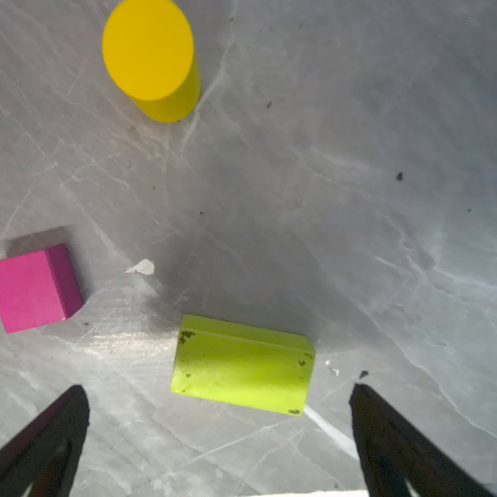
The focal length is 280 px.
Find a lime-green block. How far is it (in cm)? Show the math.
Position in the image: (248, 366)
Opposite edges: (176, 352), (310, 378)
Apparent size = sqrt((310 - 176)^2 + (378 - 352)^2) = 136 px
Physical size ≈ 5.9 cm
Depth = focal length * physical size / apparent size = 280 * 5.9 / 136 = 12.1 cm
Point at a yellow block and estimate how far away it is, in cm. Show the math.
Position in the image: (148, 42)
Opposite edges: (106, 68), (194, 52)
Apparent size = sqrt((194 - 106)^2 + (68 - 52)^2) = 89 px
Physical size ≈ 2.9 cm
Depth = focal length * physical size / apparent size = 280 * 2.9 / 89 = 9.1 cm
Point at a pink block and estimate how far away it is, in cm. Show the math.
Position in the image: (32, 281)
Opposite edges: (24, 254), (44, 325)
Apparent size = sqrt((44 - 24)^2 + (325 - 254)^2) = 74 px
Physical size ≈ 3.0 cm
Depth = focal length * physical size / apparent size = 280 * 3.0 / 74 = 11.4 cm
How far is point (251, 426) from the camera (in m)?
0.143
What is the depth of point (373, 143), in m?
0.122
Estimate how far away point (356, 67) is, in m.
0.118
